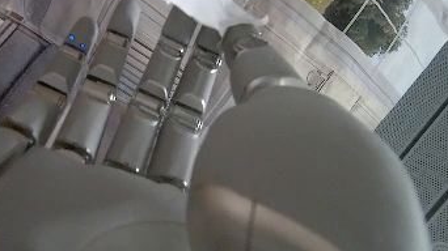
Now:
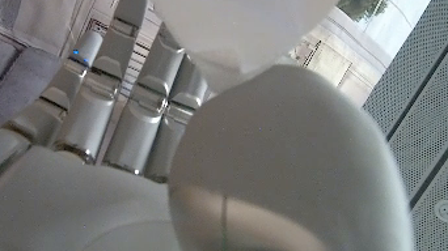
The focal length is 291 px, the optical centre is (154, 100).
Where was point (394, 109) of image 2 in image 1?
[398, 144]
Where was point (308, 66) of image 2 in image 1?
[320, 93]
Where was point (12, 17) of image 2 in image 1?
[41, 15]
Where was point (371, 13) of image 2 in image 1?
[385, 50]
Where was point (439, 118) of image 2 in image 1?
[441, 159]
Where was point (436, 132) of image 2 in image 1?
[437, 173]
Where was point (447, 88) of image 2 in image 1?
out of view
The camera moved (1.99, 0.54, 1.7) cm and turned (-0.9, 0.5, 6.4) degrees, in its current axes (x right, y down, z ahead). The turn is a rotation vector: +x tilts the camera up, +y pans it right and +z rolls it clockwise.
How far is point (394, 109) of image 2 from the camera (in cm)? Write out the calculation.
In image 1: (398, 144)
Lens distortion: small
Corrected for the turn = (398, 144) rotated by (0.9, -0.5, -6.4) degrees = (396, 112)
Parallax in y = 112 − 109 = 3 px, too small to triangulate
Estimated depth ≈ 127.6 cm
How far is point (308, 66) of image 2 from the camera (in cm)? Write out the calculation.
In image 1: (320, 93)
Lens distortion: small
Corrected for the turn = (320, 93) rotated by (0.9, -0.5, -6.4) degrees = (315, 70)
Parallax in x = 315 − 308 = 7 px, too small to triangulate
Estimated depth ≈ 59.4 cm
